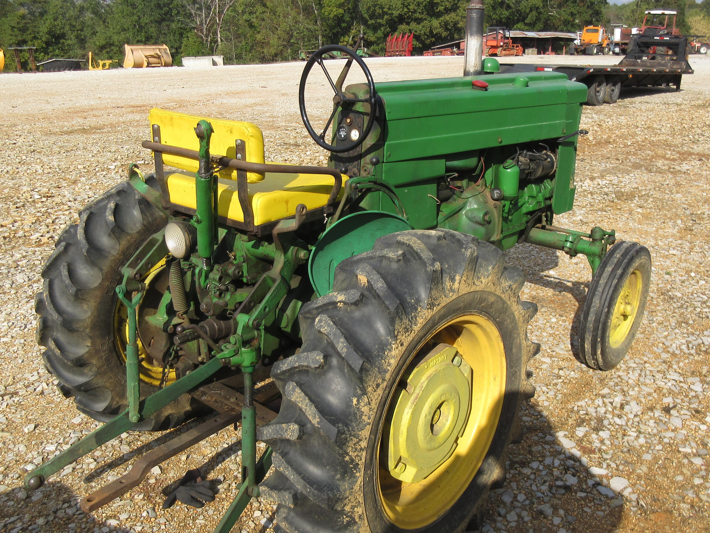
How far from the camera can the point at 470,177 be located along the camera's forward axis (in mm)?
3592

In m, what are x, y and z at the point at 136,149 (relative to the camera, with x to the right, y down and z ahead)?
(-3.33, -1.78, 9.51)

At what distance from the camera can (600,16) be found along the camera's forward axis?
60577 mm

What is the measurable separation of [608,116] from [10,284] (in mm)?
12161

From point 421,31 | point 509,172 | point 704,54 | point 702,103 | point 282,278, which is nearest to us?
point 282,278

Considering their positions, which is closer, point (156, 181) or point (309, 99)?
point (156, 181)

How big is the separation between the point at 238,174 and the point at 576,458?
2.13m

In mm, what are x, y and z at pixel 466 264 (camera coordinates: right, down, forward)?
(390, -5, 2091)

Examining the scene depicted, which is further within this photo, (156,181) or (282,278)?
(156,181)

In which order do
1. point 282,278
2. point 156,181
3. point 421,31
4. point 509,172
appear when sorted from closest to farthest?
point 282,278 → point 156,181 → point 509,172 → point 421,31

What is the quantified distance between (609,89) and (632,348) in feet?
44.5

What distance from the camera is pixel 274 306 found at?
2346 mm

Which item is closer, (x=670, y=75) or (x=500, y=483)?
(x=500, y=483)

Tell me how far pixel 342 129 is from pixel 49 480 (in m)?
2.18

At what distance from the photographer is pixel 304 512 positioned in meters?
1.83

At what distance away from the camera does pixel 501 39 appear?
3210 cm

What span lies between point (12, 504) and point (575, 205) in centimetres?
611

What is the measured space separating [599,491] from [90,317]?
242 centimetres

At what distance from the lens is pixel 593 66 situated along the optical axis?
597 inches

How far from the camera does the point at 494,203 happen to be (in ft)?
12.1

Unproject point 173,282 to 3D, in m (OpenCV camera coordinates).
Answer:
(-0.72, 0.06, 2.45)

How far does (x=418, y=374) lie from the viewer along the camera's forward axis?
7.12ft

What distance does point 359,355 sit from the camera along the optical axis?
5.87ft
